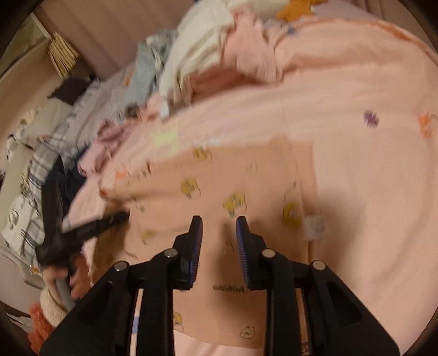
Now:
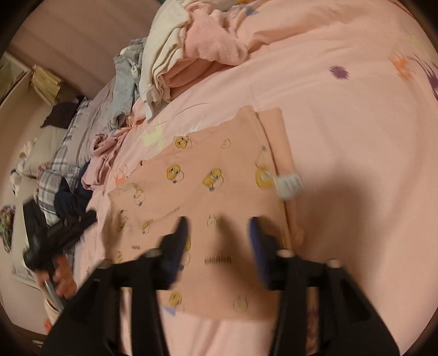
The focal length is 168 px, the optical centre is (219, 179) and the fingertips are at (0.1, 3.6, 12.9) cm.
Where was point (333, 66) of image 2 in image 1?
[364, 111]
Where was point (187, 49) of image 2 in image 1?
[226, 56]
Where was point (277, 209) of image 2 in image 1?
[300, 249]
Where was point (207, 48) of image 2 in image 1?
[246, 61]
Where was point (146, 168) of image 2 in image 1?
[154, 170]
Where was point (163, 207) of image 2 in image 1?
[171, 220]
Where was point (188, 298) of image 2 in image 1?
[188, 320]
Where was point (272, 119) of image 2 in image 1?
[303, 154]
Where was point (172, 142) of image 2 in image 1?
[189, 151]
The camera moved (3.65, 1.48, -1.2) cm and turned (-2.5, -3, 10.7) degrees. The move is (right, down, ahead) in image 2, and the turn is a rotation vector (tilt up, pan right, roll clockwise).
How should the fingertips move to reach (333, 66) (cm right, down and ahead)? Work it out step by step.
Same point in image 1: (364, 111)
Lens distortion: too large to triangulate
Depth ≈ 14.6 cm
Right of the camera ≈ 15.1 cm
Down from the camera ≈ -14.8 cm
Offset = (right, down, depth) − fingertips = (15.1, -14.8, 14.6) − (0.1, 3.6, 12.9) = (15.0, -18.4, 1.7) cm
Would closing now pinch that exact spot? no
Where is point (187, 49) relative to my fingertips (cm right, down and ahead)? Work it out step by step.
Same point in image 1: (226, 56)
Lens distortion: too large to triangulate
Depth ≈ 20.3 cm
Right of the camera ≈ -5.0 cm
Down from the camera ≈ -20.4 cm
Offset = (right, down, depth) − fingertips = (-5.0, -20.4, 20.3) − (0.1, 3.6, 12.9) = (-5.1, -24.0, 7.4) cm
Would closing now pinch that exact spot? no
